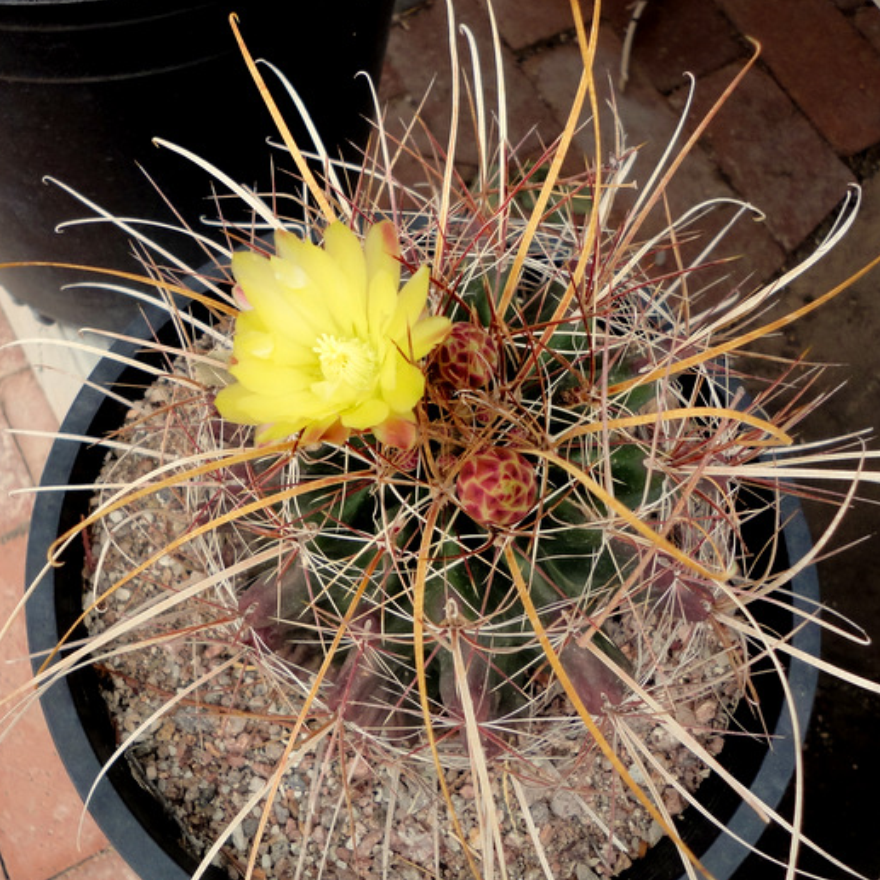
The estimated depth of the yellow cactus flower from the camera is 44 cm.
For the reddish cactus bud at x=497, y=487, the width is 2 cm.
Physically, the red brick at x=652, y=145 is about 18 cm in length.
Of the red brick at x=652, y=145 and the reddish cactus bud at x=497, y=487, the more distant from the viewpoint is the red brick.
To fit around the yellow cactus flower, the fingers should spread 7 cm.
